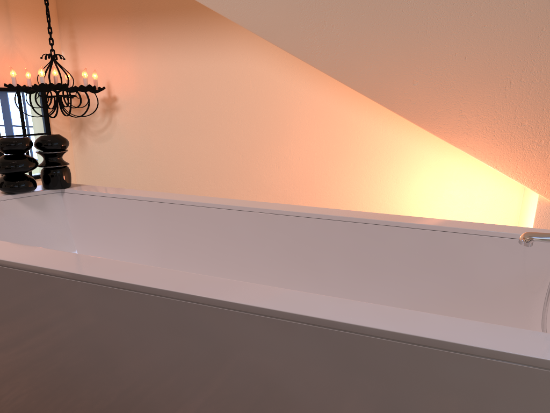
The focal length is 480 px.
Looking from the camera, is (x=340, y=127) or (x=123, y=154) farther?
(x=123, y=154)

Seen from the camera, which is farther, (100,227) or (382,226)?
(100,227)

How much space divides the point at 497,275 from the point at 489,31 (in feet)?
2.71

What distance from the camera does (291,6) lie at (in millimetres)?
1731

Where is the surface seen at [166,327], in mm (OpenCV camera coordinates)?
(-209, 196, 919)

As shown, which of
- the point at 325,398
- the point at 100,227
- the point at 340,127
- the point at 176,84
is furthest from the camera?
the point at 176,84

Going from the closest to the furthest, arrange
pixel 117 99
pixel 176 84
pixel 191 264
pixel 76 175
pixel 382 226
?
1. pixel 382 226
2. pixel 191 264
3. pixel 176 84
4. pixel 117 99
5. pixel 76 175

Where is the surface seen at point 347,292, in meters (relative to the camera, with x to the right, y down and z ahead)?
(0.23, 0.21, 1.51)

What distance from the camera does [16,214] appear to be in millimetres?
1727

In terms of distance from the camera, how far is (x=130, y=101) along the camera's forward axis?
3452mm

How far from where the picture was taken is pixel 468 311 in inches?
54.7

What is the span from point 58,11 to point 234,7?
7.67 feet

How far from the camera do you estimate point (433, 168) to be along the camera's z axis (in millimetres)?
2781

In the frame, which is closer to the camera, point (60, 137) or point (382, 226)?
point (382, 226)

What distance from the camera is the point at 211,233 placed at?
1645 mm

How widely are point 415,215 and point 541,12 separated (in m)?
1.53

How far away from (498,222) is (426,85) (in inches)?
49.8

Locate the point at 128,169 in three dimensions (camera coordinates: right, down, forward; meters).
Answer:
(-1.11, -0.43, 3.61)

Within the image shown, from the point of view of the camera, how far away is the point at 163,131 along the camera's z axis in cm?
341

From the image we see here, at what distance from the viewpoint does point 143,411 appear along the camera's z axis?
1.03 m

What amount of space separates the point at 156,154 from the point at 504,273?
8.90 ft

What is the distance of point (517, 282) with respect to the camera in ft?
4.34

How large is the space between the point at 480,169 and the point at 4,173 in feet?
7.71
